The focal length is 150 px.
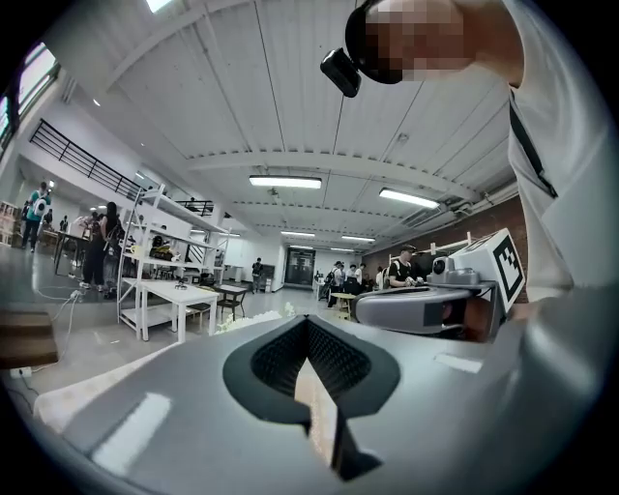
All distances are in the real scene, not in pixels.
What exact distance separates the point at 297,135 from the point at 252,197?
2378mm

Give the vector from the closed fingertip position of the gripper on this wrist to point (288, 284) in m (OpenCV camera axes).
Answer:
(-0.718, 1.396, 5.221)

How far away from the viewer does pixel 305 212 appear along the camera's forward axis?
4218 millimetres

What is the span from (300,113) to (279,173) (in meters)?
1.310

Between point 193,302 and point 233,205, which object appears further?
point 233,205

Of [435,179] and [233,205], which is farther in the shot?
[233,205]

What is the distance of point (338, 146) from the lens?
6.058 ft

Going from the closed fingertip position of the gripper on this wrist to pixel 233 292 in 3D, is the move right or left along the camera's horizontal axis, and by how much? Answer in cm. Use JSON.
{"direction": "left", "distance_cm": 136.9}

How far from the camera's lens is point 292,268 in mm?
5335

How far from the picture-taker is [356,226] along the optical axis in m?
4.925

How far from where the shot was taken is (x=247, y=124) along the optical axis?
59.65 inches

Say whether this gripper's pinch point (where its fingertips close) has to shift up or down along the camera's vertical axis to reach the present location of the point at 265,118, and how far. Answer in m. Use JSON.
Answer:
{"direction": "up", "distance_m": 1.652}

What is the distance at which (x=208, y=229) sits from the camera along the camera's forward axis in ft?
10.138

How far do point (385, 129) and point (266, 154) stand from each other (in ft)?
5.664

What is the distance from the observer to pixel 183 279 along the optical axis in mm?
1427

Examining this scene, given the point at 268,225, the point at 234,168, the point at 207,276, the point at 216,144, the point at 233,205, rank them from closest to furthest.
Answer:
the point at 216,144 → the point at 234,168 → the point at 207,276 → the point at 233,205 → the point at 268,225

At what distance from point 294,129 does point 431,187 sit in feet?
7.820

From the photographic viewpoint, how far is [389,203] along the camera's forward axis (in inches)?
127.23

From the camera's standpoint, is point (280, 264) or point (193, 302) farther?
point (280, 264)

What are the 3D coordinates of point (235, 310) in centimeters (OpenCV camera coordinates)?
(-176.0, 158.6, 319.2)

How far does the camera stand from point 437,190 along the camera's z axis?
2.295 m

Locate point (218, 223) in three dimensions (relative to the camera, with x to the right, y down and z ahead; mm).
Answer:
(-2353, -585, 3478)

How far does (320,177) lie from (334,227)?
9.078 ft

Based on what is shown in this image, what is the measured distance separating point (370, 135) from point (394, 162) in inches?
26.59

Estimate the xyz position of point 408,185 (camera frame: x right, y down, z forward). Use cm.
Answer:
(195.3, -118.2, 238.6)

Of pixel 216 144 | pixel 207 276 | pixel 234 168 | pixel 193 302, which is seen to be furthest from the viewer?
pixel 207 276

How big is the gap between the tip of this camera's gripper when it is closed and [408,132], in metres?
2.344
